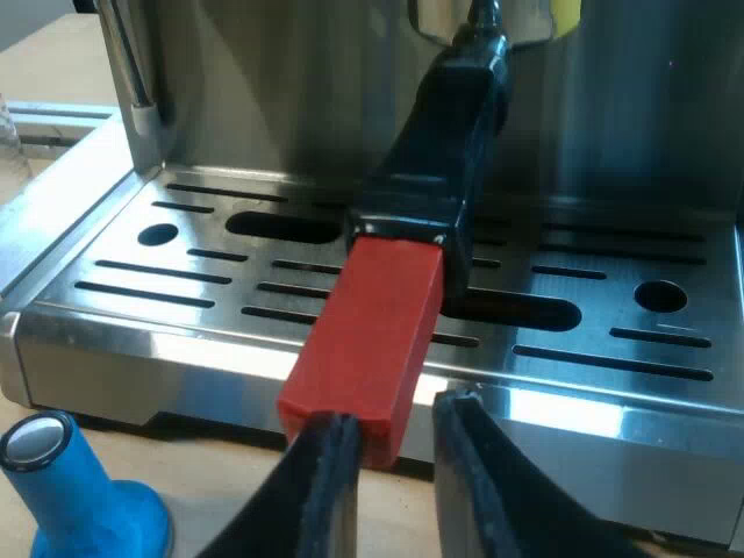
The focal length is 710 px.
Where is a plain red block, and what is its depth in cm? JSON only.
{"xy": [360, 363], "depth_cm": 12.3}
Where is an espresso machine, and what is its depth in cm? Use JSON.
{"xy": [166, 290], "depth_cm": 29.7}
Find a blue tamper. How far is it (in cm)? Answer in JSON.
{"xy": [91, 516], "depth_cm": 24.1}
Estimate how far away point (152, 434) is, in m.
0.311
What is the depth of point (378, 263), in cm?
14.2
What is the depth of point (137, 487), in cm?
27.5
